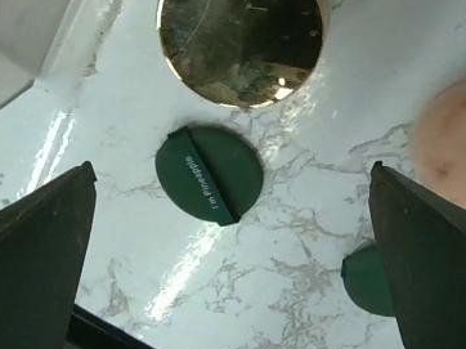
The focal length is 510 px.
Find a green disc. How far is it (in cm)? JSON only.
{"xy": [209, 171], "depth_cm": 23.5}
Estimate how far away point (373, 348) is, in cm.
27.3
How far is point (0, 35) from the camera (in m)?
0.237
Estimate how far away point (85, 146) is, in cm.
25.5
